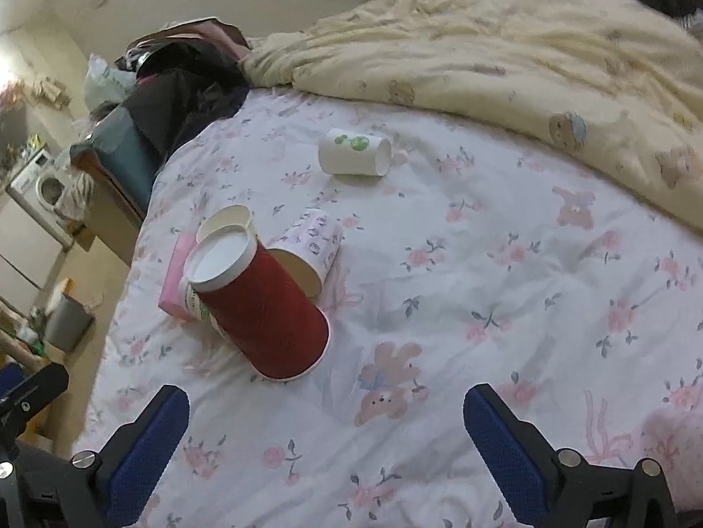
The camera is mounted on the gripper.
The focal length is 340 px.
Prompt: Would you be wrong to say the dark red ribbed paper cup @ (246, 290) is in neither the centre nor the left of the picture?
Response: Yes

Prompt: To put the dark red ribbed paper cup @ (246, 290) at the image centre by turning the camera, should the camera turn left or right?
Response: Left

